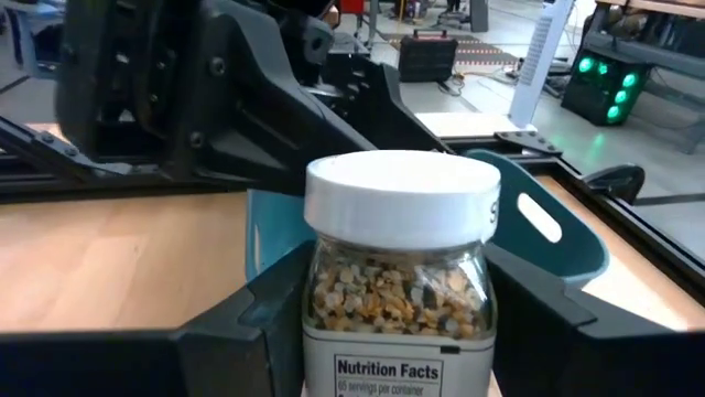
pixel (690, 158) camera distance: 2.668m
3D distance between pixel (99, 324) and pixel (625, 193): 0.504m
distance camera to pixel (99, 324): 0.241m
